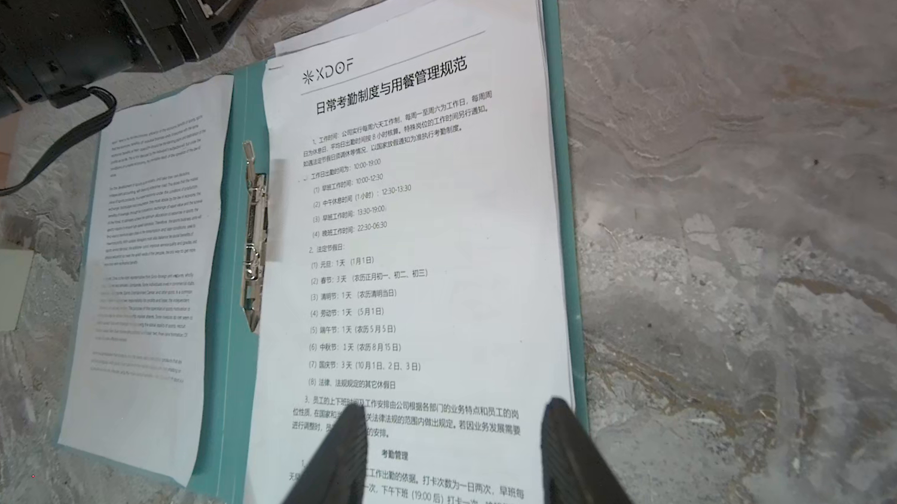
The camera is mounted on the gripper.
- Want the metal clip farther from the image centre? Push it from which side, left or right?
- right
- Is the folder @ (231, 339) closer to the left or right edge of the photo?
- left
- In OpenGL-style texture coordinates with v = 0 at the bottom of the image, which has the greater v, the metal clip or the folder?
- the metal clip
